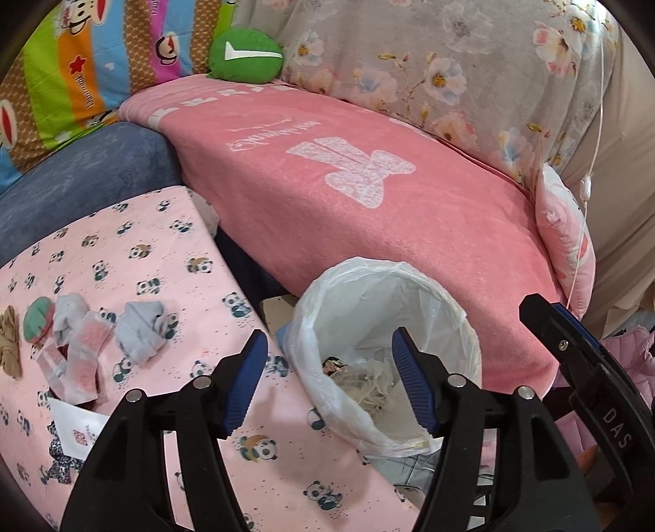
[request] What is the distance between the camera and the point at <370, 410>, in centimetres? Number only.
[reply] 40
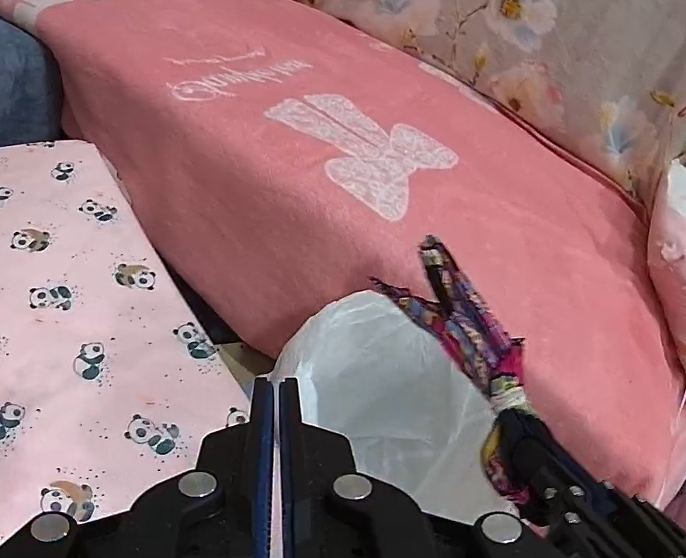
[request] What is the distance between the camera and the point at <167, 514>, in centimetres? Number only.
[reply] 7
